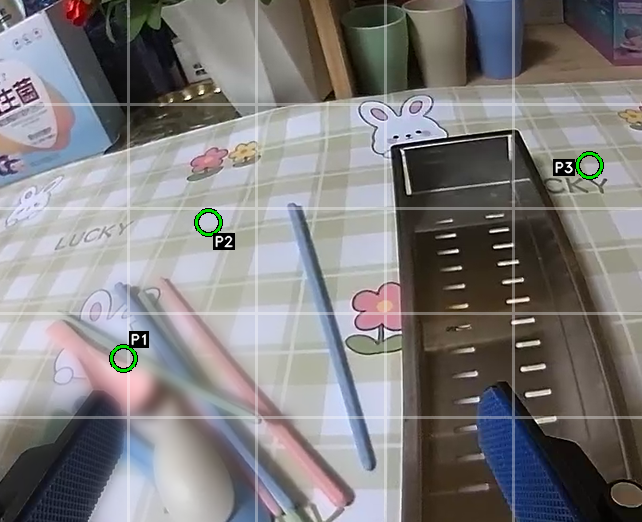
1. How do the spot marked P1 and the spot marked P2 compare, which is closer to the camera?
spot marked P1
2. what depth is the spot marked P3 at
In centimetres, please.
35.2
